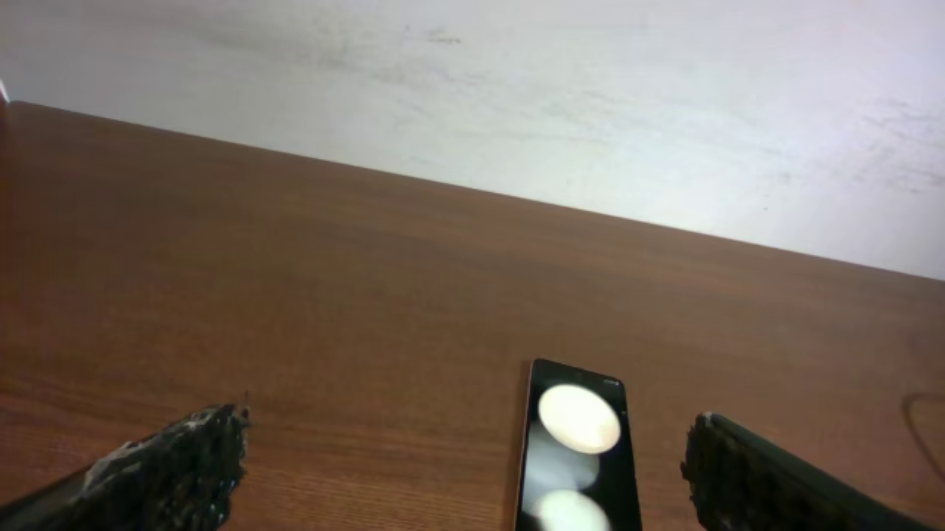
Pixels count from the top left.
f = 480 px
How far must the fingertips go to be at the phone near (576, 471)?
0.224 metres
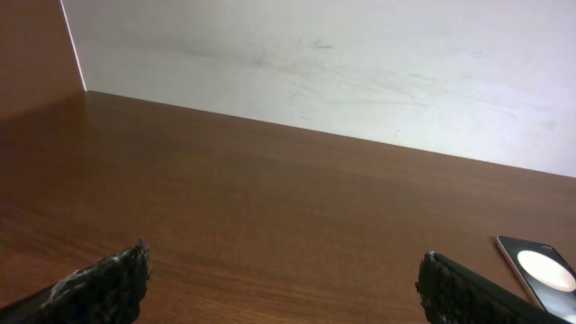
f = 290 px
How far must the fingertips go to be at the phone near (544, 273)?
0.398 metres
